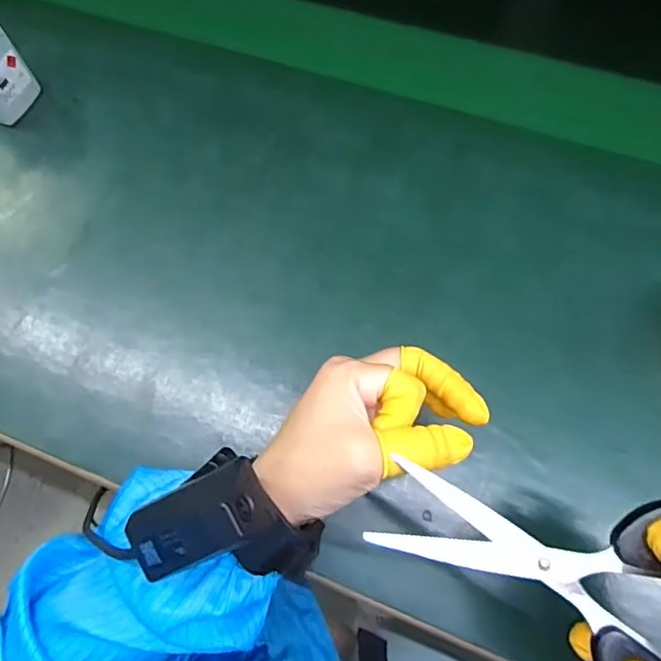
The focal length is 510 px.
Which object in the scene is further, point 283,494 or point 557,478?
point 557,478

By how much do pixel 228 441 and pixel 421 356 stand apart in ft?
0.485

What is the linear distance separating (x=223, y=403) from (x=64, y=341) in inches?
5.10

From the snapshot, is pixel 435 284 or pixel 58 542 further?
pixel 435 284

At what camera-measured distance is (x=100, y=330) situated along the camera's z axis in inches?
14.79

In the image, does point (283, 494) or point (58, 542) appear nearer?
point (283, 494)

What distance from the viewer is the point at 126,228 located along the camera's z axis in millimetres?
399

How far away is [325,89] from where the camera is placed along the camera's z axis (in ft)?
1.450

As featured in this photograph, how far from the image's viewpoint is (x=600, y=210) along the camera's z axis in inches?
16.66

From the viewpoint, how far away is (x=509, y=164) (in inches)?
16.93

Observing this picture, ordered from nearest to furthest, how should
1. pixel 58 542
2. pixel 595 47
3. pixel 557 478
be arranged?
1. pixel 58 542
2. pixel 557 478
3. pixel 595 47

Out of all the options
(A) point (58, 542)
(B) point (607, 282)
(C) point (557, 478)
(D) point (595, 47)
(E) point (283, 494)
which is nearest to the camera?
(E) point (283, 494)

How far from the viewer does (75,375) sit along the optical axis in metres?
0.365

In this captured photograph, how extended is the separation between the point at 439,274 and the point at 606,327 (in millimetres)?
125

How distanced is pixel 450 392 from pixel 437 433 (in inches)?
1.38

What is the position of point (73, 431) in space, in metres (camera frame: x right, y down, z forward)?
(-0.183, 0.070, 0.364)

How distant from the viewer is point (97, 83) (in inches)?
17.34

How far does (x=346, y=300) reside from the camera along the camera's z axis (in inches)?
15.62

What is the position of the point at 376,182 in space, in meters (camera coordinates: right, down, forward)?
(0.038, -0.127, 0.427)

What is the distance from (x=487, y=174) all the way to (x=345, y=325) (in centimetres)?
18.0

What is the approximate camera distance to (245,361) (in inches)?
14.80

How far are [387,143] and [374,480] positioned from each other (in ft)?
0.970

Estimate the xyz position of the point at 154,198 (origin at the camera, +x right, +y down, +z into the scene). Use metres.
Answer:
(-0.149, -0.112, 0.408)
